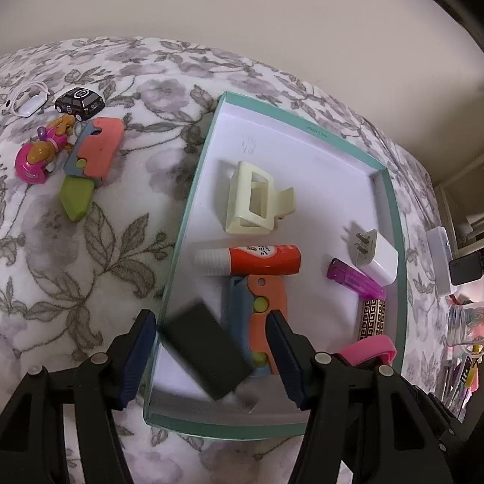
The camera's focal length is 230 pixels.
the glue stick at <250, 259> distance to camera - 151 mm
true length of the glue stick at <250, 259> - 76 mm
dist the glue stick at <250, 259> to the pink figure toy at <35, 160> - 190 mm
